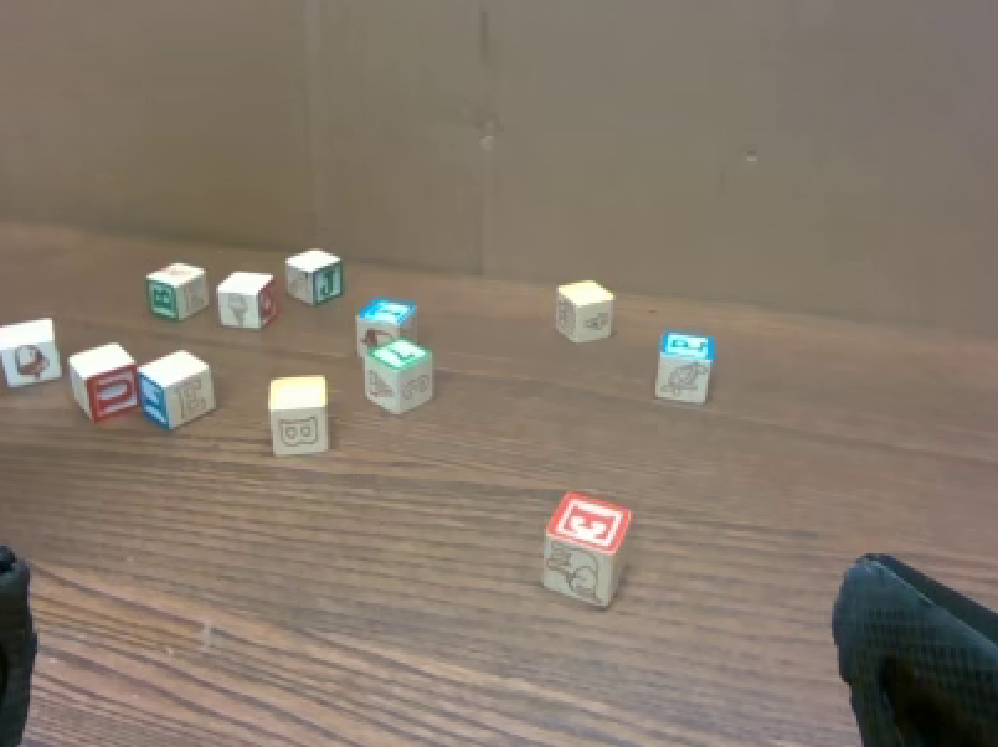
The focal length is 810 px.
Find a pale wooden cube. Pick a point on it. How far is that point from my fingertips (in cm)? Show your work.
Where the fingertips would meet: pixel (450, 592), depth ~ 9.5 cm
Pale wooden cube: pixel (589, 524), depth ~ 33.5 cm
Forward = object depth - fingertip depth = 33.5 - 9.5 = 24.0 cm
Right of the fingertips ~ 5.7 cm
Down from the fingertips ~ 6.0 cm
Distance = sqrt(forward**2 + right**2 + down**2) = sqrt(24.0**2 + 5.7**2 + 6.0**2) = 25.4 cm
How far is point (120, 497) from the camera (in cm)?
40.0
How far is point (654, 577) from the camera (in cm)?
35.1
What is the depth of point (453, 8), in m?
0.580
